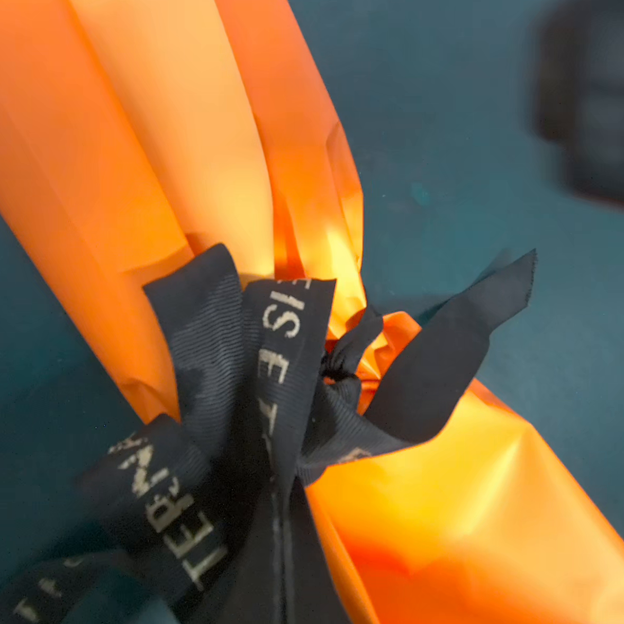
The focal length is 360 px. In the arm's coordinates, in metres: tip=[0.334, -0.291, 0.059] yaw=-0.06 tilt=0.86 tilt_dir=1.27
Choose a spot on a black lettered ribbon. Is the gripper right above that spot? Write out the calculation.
Black lettered ribbon: at (272, 379)
Going straight down, the gripper lands at: (244, 489)
Gap right in the image ≈ -0.007 m (measured in the arm's xy plane; from this camera angle, the point appears right of the landing spot)
Gap up in the image ≈ 0.029 m
Image right, in the arm's axes = (cos(yaw), sin(yaw)) = (cos(-0.06), sin(-0.06)) = (0.998, -0.060)
Image up, in the arm's axes = (-sin(yaw), cos(yaw)) = (0.060, 0.998)
Move = gap right × image right + gap up × image up = -0.007 × (0.998, -0.060) + 0.029 × (0.060, 0.998) = (-0.005, 0.029) m
New position = tip + move = (0.334, -0.291) + (-0.005, 0.029) = (0.329, -0.262) m
Distance to move = √((-0.005)² + 0.029²) = 0.029 m
Lined up (within 0.02 m)? 0.029 ≥ 0.02, so no
